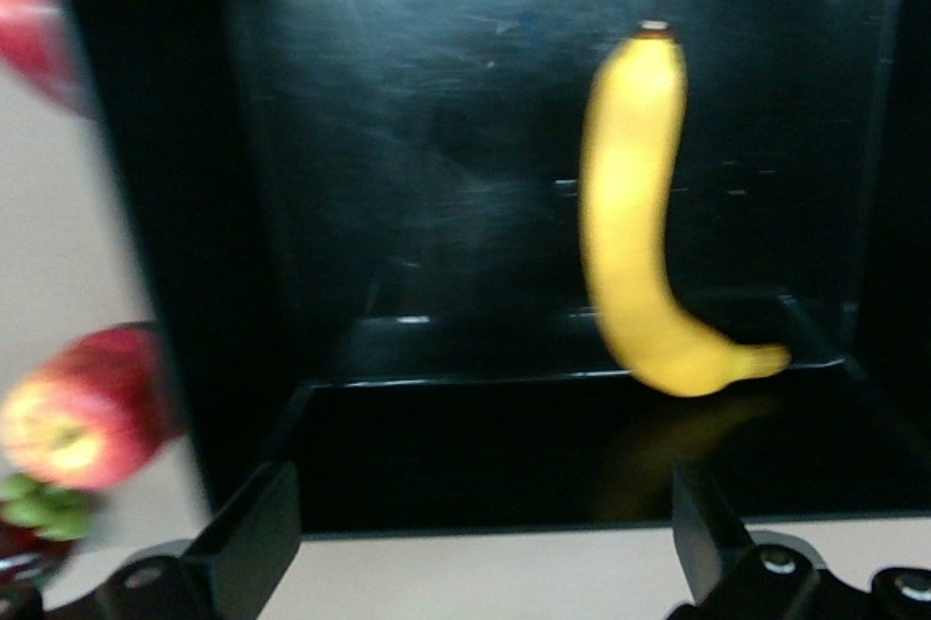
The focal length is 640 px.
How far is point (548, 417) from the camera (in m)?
0.33
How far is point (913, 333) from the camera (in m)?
0.29
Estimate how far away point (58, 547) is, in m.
0.35
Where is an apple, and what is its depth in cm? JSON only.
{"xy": [86, 422], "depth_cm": 29.2}
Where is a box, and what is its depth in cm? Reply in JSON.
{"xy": [340, 86], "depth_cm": 29.9}
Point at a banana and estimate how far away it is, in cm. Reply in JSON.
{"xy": [676, 353], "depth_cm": 31.0}
